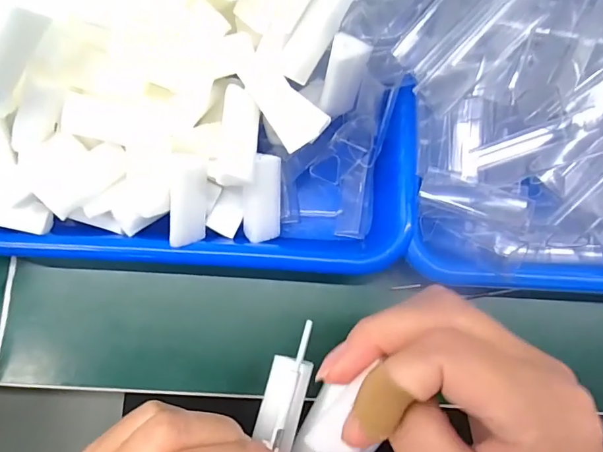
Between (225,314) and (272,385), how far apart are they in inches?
2.59

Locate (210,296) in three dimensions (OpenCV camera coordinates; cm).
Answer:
(-5.3, 4.1, 25.6)

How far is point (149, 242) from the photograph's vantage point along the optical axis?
0.802ft

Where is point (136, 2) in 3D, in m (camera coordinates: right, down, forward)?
(-0.076, -0.104, 0.202)

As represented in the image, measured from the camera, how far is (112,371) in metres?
0.245

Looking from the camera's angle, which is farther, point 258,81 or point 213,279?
point 213,279

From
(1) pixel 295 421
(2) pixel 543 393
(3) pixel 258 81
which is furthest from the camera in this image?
(3) pixel 258 81

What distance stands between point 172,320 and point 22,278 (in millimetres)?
93

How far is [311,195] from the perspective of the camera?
0.260 metres

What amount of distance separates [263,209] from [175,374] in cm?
10.8

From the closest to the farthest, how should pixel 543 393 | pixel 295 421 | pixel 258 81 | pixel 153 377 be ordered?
pixel 543 393
pixel 295 421
pixel 258 81
pixel 153 377

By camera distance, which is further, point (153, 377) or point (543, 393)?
point (153, 377)

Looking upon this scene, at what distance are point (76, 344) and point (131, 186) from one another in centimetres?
10.1

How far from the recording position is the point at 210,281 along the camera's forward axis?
25.7 centimetres

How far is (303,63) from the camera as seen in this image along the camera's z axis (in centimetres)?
21.1

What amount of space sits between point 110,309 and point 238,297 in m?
0.075

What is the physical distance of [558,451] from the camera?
0.132 m

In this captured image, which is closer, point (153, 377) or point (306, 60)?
point (306, 60)

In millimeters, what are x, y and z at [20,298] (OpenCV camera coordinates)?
(-165, 43, 256)

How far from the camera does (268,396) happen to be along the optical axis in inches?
7.82

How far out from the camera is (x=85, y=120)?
206 millimetres

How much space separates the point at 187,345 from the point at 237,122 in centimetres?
13.0

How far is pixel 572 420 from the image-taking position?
0.132 m
